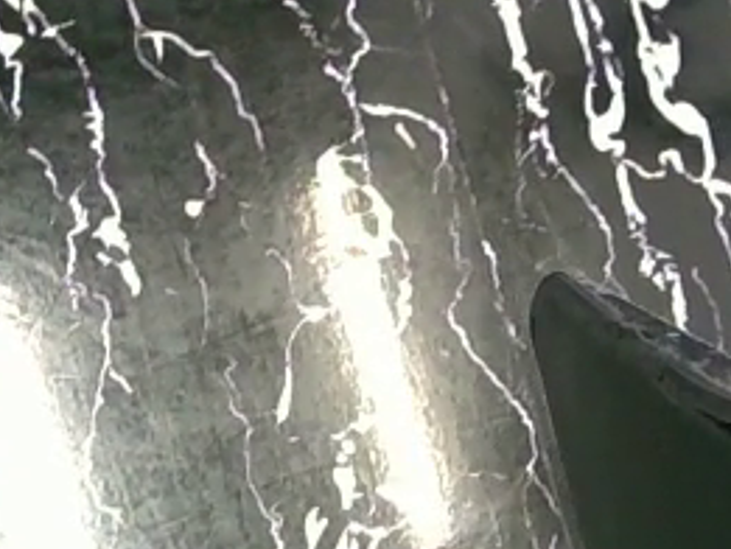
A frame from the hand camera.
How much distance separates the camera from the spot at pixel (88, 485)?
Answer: The depth is 13.7 inches.
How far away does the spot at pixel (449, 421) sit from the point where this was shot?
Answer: About 16.4 inches from the camera.
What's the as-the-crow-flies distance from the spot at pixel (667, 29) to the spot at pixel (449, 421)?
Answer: Just about 8.0 inches.
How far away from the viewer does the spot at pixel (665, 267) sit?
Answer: 18.8 inches, roughly.
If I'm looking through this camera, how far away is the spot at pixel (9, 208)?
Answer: Somewhere near 13.3 inches.
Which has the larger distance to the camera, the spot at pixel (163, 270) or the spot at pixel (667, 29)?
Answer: The spot at pixel (667, 29) is further away.
